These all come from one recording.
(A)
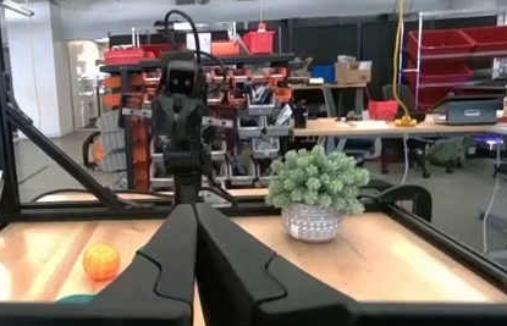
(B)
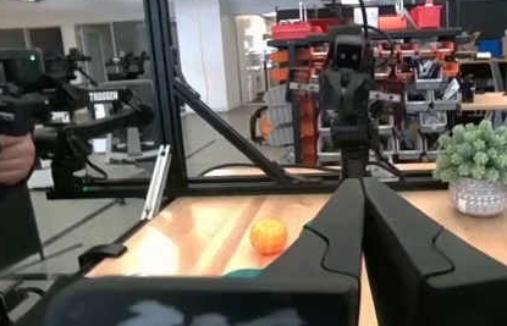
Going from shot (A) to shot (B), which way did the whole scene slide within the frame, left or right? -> right
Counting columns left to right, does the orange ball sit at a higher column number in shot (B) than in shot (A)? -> yes
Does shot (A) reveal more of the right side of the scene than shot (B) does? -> yes
